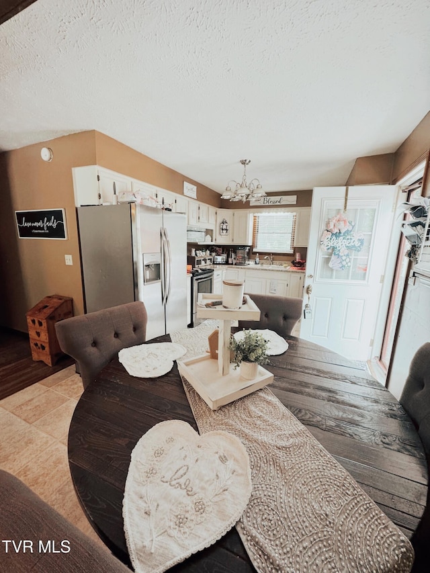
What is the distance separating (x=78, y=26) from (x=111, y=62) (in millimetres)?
245

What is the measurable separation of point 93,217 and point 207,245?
123 inches

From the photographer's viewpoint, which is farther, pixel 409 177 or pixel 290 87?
pixel 409 177

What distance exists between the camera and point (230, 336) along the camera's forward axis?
112cm

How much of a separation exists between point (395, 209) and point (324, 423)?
256 cm

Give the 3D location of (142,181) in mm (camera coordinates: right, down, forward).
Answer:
(-914, -1322, 2895)

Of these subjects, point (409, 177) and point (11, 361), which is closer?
point (409, 177)

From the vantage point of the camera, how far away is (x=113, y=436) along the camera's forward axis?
751 millimetres

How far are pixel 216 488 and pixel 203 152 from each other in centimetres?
309

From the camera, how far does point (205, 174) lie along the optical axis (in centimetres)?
372

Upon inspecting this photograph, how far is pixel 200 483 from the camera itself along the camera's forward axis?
615 mm

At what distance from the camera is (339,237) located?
2.62 meters

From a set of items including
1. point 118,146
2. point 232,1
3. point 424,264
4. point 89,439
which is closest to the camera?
point 89,439

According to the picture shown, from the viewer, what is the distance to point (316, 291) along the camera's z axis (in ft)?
9.18

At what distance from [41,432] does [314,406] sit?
6.56 feet

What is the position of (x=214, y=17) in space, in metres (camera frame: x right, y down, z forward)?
(0.00, -1.28, 1.10)

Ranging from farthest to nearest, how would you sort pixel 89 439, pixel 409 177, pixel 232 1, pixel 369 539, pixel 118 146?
1. pixel 118 146
2. pixel 409 177
3. pixel 232 1
4. pixel 89 439
5. pixel 369 539

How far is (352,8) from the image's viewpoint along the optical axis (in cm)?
104

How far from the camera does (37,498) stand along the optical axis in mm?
449

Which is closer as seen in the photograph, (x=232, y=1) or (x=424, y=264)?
(x=232, y=1)

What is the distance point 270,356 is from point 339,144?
2486mm

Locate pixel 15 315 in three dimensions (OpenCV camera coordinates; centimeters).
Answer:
(-293, 42, 339)

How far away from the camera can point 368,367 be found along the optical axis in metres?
2.66
